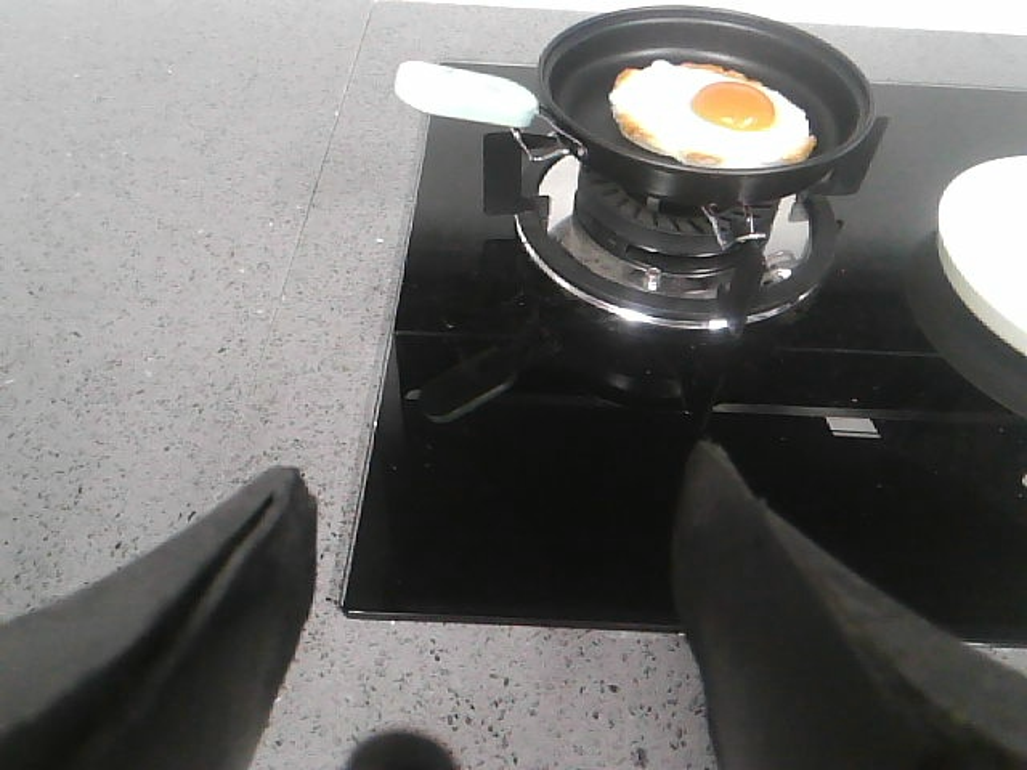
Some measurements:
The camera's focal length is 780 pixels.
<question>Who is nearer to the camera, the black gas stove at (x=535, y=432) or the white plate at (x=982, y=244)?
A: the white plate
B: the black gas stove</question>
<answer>B</answer>
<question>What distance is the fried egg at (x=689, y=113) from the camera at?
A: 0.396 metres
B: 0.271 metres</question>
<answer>A</answer>
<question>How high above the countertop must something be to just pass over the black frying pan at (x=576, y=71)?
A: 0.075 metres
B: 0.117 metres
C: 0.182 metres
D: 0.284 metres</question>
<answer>B</answer>
